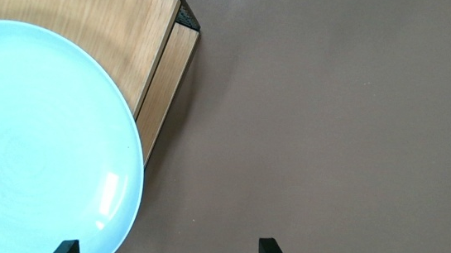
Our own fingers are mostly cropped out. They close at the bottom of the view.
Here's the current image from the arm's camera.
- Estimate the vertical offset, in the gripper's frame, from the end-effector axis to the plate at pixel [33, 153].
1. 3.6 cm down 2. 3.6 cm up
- 2
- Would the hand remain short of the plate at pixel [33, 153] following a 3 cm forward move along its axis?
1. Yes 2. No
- 1
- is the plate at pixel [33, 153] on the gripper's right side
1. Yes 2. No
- 2
